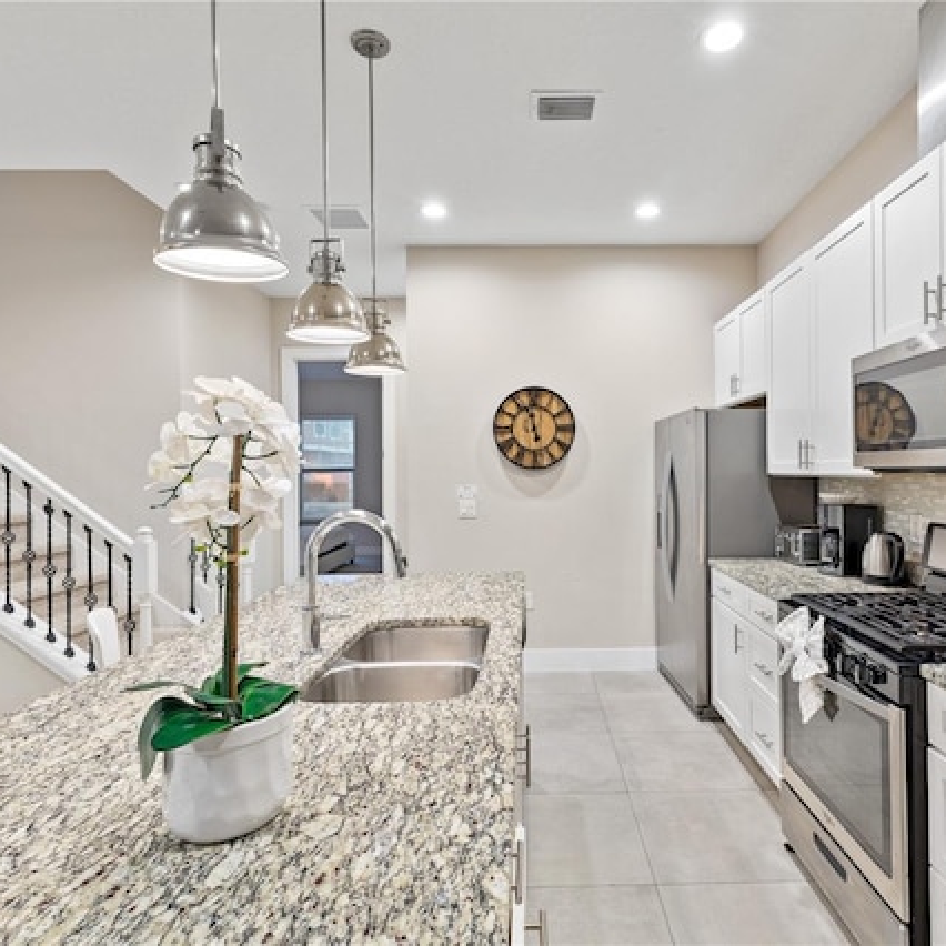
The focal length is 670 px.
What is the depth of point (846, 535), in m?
3.068
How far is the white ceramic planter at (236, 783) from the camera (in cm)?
85.3
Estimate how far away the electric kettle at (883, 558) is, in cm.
276.2
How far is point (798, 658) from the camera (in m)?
2.115
